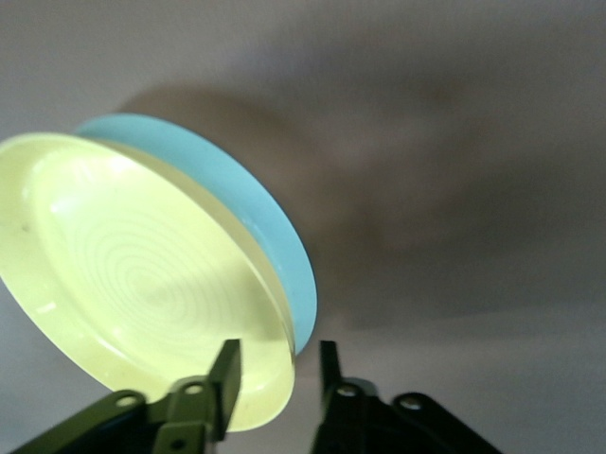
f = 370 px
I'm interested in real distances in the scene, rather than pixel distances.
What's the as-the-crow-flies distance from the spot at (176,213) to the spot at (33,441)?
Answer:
~0.098 meters
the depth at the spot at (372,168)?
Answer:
~0.149 meters
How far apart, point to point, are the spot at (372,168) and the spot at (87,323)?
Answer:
~0.210 meters
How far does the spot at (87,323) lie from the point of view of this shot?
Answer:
~0.237 meters
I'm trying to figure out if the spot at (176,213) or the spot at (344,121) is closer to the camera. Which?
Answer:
the spot at (344,121)
